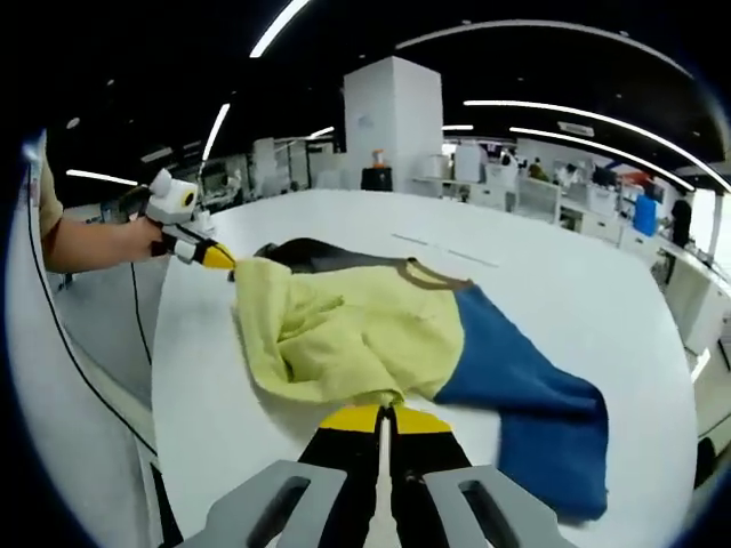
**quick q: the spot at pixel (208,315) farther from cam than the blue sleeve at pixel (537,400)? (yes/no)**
yes

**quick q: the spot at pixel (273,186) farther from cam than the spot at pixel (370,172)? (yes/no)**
yes

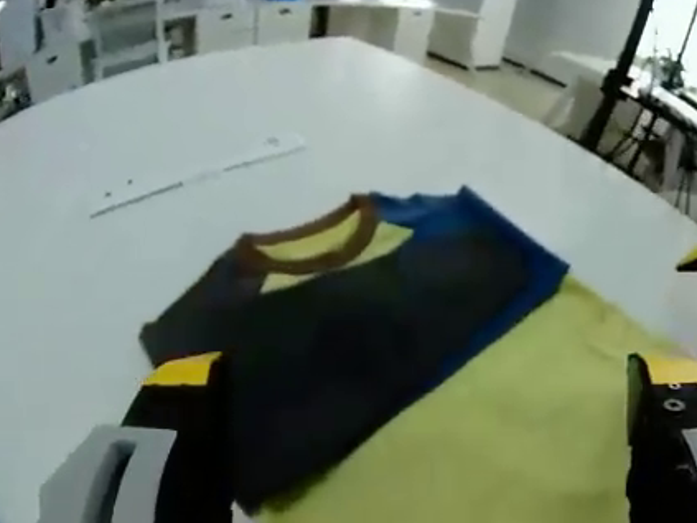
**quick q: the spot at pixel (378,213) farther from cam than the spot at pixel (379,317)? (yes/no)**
yes

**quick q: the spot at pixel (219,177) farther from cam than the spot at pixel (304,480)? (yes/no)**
yes

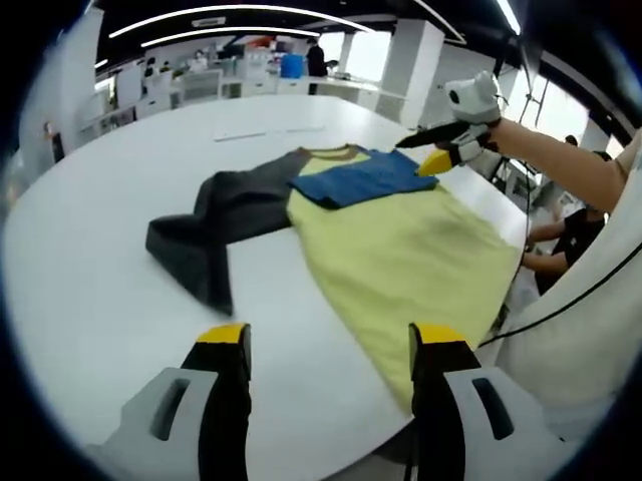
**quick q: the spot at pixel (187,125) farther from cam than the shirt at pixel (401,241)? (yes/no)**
yes

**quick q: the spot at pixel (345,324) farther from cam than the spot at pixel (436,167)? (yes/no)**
no

